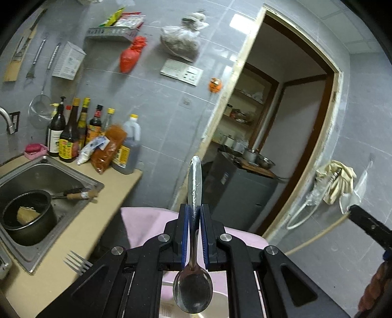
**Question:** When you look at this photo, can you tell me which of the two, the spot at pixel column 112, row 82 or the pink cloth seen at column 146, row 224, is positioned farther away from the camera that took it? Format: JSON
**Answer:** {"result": "spot at pixel column 112, row 82"}

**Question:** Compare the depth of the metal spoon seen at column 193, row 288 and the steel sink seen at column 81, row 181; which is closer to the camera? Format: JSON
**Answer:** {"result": "metal spoon"}

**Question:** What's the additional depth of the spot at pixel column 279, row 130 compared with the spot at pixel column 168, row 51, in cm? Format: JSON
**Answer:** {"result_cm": 99.6}

